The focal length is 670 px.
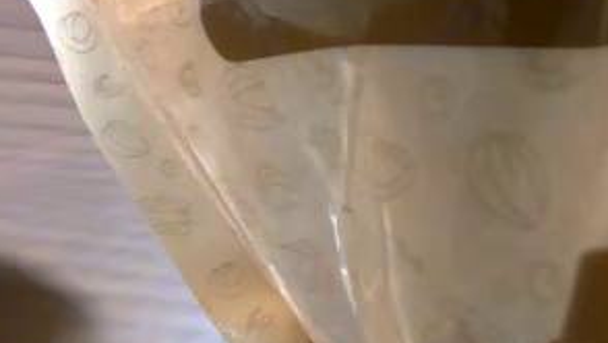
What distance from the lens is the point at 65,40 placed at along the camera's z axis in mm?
129

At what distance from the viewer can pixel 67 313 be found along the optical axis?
0.493ft

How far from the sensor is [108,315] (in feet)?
0.490

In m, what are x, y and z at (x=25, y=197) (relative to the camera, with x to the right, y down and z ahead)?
(-0.054, 0.005, 0.142)

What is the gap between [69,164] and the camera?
139 millimetres

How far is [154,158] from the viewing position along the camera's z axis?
132mm

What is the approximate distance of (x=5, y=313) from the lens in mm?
152

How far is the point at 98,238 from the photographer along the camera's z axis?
14.3cm

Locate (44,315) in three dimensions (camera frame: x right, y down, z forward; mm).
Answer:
(-53, 30, 151)

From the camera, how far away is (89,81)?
130mm

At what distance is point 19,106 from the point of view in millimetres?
136
